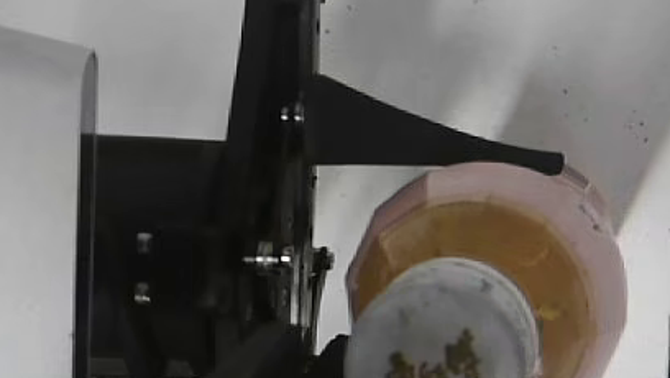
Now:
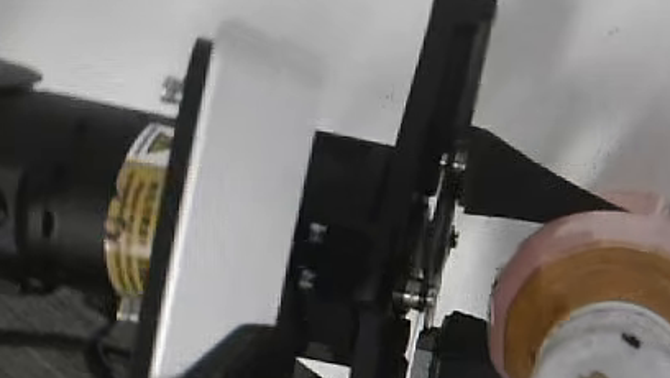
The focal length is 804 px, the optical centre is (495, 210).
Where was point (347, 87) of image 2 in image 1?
[217, 99]
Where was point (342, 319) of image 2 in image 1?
[193, 331]
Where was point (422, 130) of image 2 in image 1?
[254, 119]
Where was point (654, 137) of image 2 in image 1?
[536, 99]
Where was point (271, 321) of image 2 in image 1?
[68, 339]
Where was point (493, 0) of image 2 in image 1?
out of view
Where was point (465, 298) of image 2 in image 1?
hidden
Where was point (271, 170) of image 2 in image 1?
[36, 174]
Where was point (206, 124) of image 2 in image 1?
out of view
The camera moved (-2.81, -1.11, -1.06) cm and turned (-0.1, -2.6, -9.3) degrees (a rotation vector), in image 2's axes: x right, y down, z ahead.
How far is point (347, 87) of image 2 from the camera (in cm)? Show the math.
Same point in image 1: (217, 99)
Lens distortion: small
With the camera's turn undone = (217, 99) rotated by (0.1, 2.6, 9.3) degrees = (278, 59)
Parallax in x = 278 − 347 = -69 px
Pixels from centre = 278 − 495 = -217 px
Depth = (focal length × move right − pixels from centre × move ahead) ÷ parallax = (804 × (-2.81) − (-217) × (-1.06)) ÷ (-69) = (-2259.24 − 230.02) ÷ (-69) = -2489.26 ÷ (-69) = 36.1 cm
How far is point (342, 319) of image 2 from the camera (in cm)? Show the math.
Same point in image 1: (193, 331)
Lens distortion: small
With the camera's turn undone = (193, 331) rotated by (0.1, 2.6, 9.3) degrees = (219, 281)
Parallax in x = 219 − 342 = -123 px
Pixels from centre = 219 − 495 = -276 px
Depth = (focal length × move right − pixels from centre × move ahead) ÷ parallax = (804 × (-2.81) − (-276) × (-1.06)) ÷ (-123) = (-2259.24 − 292.56) ÷ (-123) = -2551.8 ÷ (-123) = 20.7 cm
